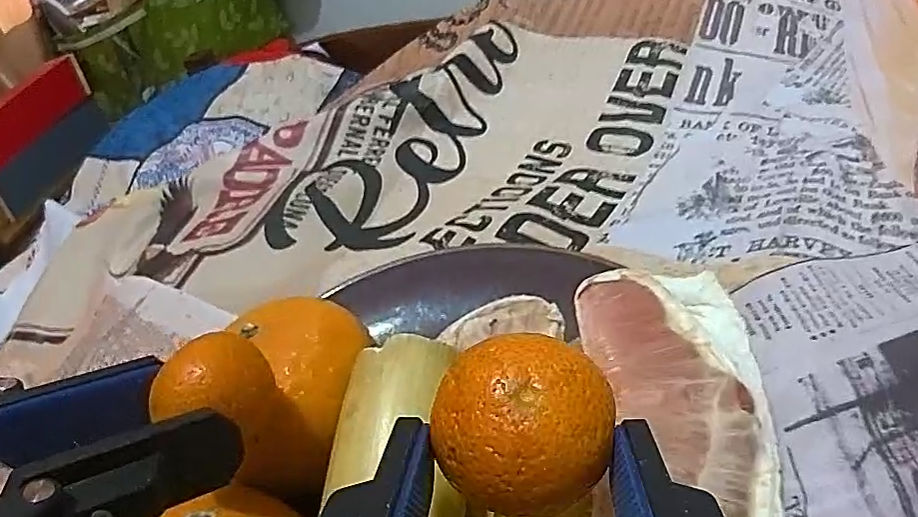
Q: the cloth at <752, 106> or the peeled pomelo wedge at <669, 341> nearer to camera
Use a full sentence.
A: Comparing the cloth at <752, 106> and the peeled pomelo wedge at <669, 341>, the smaller distance from the camera belongs to the peeled pomelo wedge.
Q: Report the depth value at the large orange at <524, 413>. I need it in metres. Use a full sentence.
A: Looking through the camera, the large orange at <524, 413> is about 0.109 m away.
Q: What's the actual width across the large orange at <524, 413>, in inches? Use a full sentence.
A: In reality, the large orange at <524, 413> is 1.4 in wide.
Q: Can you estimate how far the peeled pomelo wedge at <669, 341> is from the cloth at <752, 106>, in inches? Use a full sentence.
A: The peeled pomelo wedge at <669, 341> lies at a distance from the cloth at <752, 106> of about 10.4 in.
